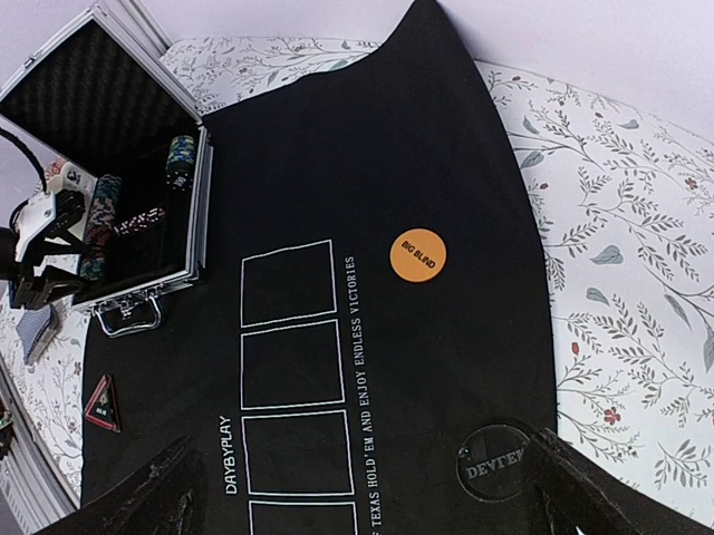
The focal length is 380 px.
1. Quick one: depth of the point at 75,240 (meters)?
0.373 m.
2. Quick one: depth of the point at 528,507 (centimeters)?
22.2 cm.
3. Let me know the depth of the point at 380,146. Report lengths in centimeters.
37.7 cm.
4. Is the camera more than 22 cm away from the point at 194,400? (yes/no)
Yes.
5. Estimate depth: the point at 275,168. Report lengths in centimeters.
40.5 cm.
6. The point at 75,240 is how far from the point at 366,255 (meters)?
0.353 m.
